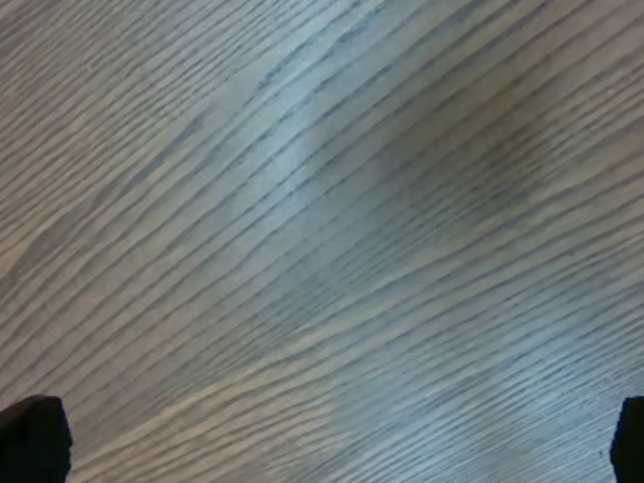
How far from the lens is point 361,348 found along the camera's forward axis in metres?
0.31

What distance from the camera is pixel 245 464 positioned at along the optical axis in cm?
33.8

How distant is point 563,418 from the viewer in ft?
1.01

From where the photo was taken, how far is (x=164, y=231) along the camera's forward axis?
0.987 ft

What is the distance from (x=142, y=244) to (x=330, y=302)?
0.339ft

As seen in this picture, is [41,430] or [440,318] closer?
[41,430]

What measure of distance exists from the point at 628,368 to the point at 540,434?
0.191 ft

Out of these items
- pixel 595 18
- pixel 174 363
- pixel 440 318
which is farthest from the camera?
pixel 174 363

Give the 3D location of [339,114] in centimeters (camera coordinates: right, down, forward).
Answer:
(0.9, -6.1, 27.3)

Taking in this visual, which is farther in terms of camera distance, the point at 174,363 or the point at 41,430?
the point at 174,363

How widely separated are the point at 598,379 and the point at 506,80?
0.16m

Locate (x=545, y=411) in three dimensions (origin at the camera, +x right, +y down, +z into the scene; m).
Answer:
(0.119, 0.090, 0.307)

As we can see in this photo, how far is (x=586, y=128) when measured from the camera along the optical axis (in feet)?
0.86

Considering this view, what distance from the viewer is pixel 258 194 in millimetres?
289

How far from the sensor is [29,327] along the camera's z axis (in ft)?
1.07

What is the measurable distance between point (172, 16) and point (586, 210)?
21.7 cm

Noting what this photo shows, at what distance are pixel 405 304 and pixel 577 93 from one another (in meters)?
0.13

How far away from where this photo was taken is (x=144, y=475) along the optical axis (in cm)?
34.9

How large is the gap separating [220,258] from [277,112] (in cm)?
8.1

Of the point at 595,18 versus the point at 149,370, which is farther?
the point at 149,370

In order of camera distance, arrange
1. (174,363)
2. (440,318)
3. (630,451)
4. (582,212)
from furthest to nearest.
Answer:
1. (174,363)
2. (440,318)
3. (582,212)
4. (630,451)

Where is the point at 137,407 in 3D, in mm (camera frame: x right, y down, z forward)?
(-106, 95, 335)

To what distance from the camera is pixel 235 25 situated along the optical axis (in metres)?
0.27
